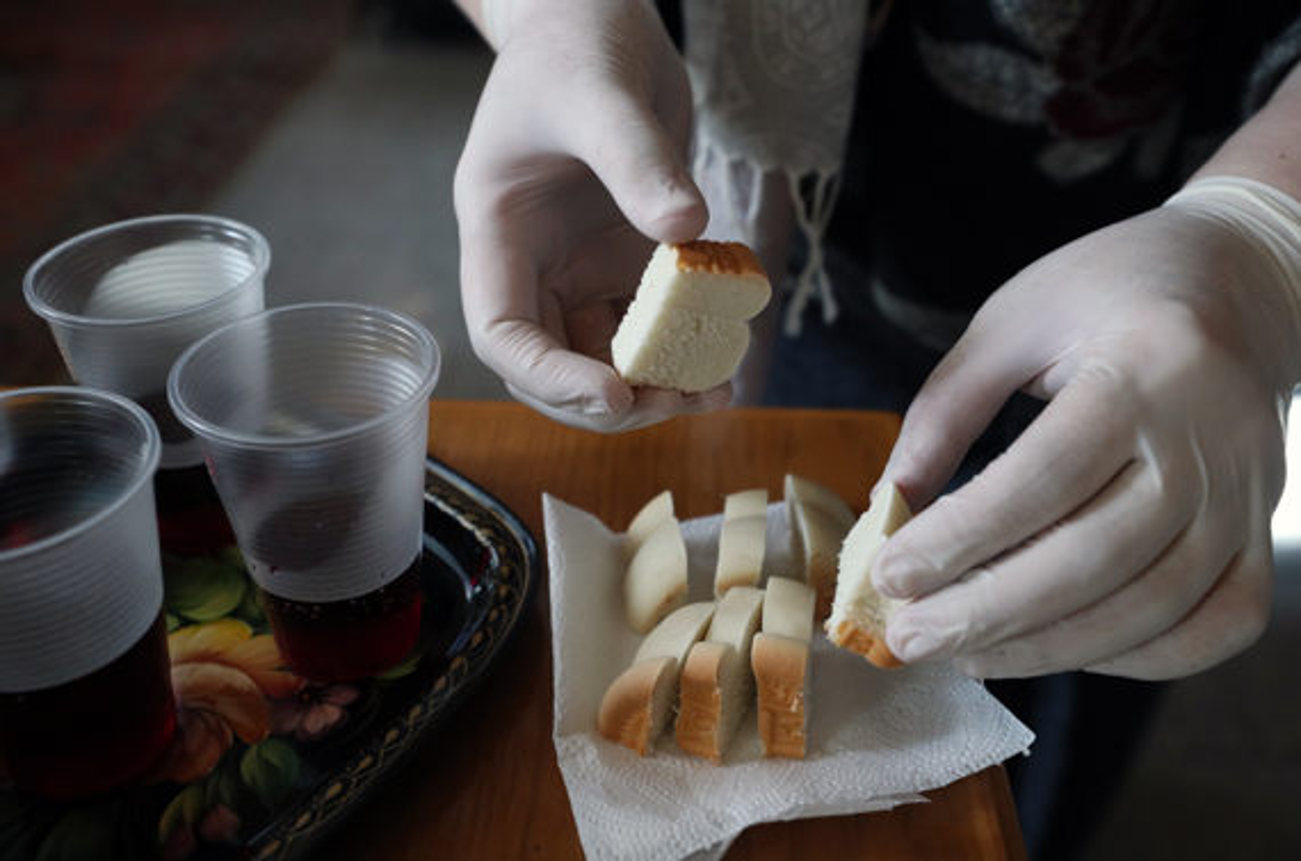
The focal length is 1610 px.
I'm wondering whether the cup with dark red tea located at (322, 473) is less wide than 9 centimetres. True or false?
true
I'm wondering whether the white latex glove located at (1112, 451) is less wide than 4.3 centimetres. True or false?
false
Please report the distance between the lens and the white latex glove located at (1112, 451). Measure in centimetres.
Estimated at 42.8 centimetres.
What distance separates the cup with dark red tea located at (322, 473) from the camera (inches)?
Looks like 17.6 inches.
